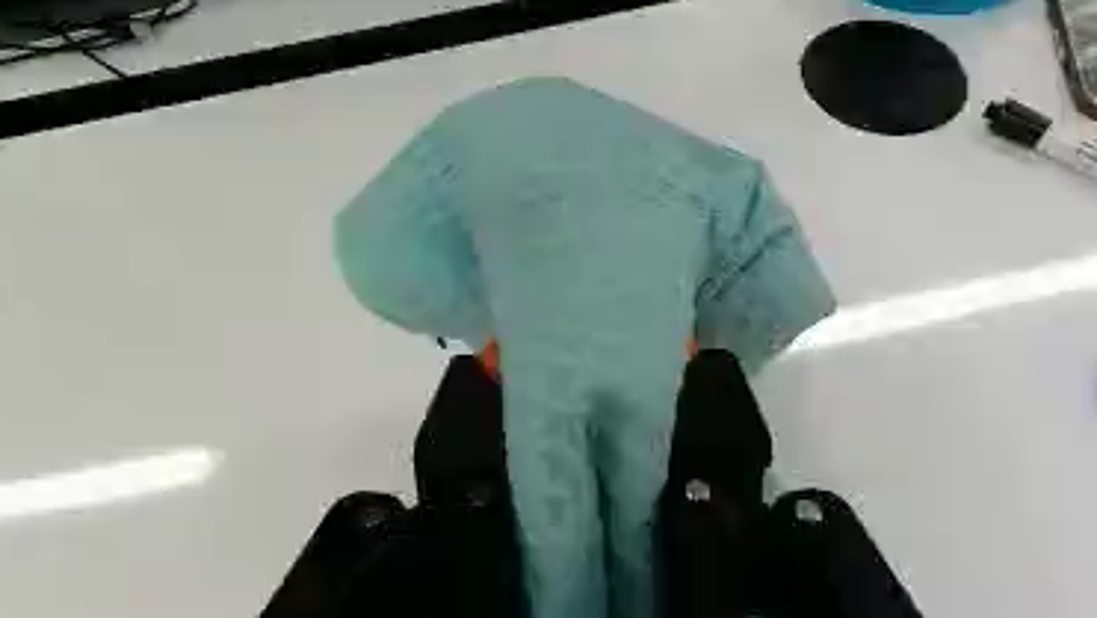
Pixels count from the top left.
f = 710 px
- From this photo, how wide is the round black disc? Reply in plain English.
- Probably around 8.8 centimetres.
